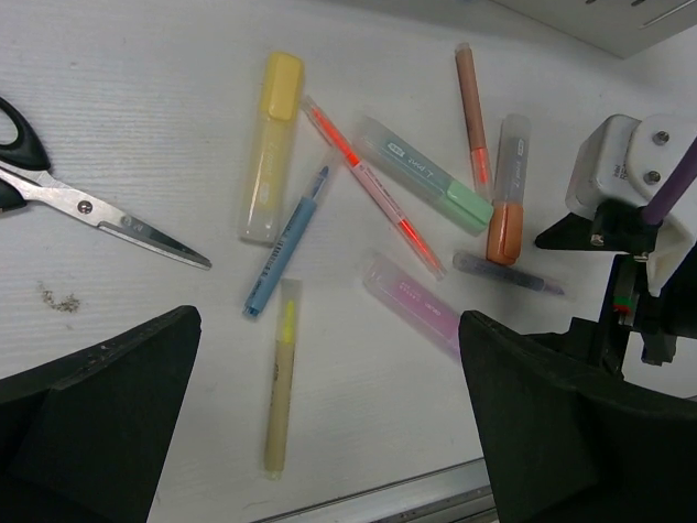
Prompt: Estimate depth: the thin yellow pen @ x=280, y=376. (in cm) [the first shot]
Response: 25.7

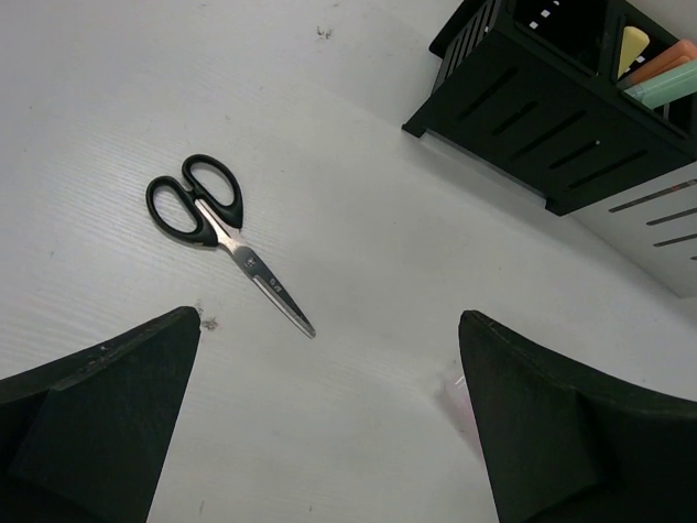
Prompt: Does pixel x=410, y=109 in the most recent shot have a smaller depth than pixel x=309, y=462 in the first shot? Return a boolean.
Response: false

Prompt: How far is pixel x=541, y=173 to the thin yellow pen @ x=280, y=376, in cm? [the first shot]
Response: 26.2

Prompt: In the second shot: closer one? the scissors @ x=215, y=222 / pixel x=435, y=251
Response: scissors @ x=215, y=222

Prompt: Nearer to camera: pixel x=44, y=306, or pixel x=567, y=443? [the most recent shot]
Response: pixel x=567, y=443

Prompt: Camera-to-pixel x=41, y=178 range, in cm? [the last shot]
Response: 27.6

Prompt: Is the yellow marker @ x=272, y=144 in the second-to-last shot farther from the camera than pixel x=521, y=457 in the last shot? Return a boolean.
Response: true

